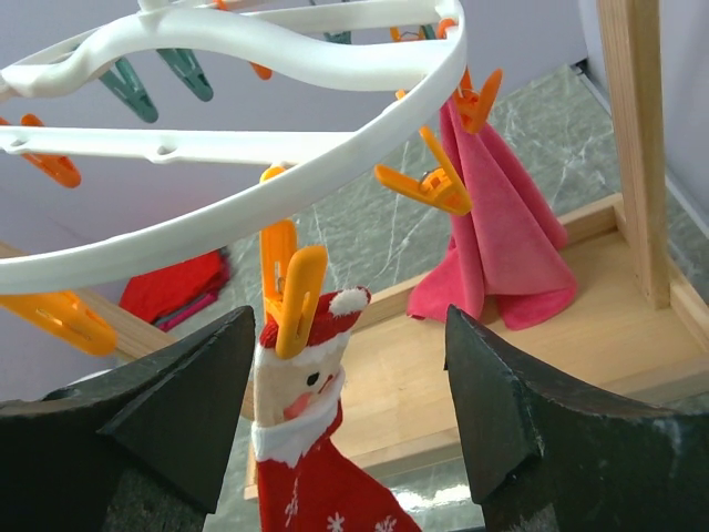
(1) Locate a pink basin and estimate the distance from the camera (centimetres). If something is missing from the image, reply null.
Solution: null
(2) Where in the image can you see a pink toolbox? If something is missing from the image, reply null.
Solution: null
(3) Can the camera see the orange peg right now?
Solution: Yes
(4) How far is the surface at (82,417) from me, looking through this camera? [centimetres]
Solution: 6.0
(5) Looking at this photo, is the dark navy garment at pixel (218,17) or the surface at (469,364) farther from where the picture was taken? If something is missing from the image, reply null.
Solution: null
